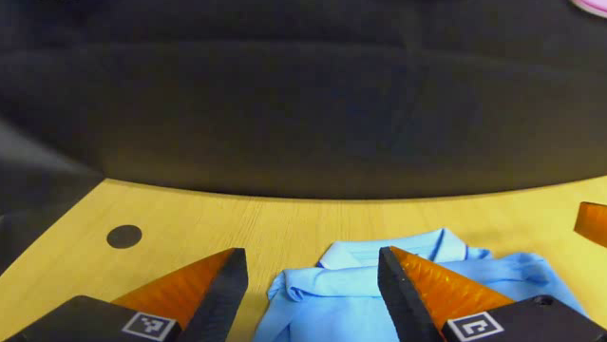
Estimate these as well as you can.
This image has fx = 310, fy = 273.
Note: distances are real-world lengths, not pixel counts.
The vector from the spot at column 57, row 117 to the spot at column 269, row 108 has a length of 32.3 centimeters.
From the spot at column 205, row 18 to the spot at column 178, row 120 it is 14.3 centimeters.
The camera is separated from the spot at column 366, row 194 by 41.8 centimeters.
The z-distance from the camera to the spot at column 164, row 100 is 29.8 centimeters.
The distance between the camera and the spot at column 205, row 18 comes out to 22.1 centimeters.
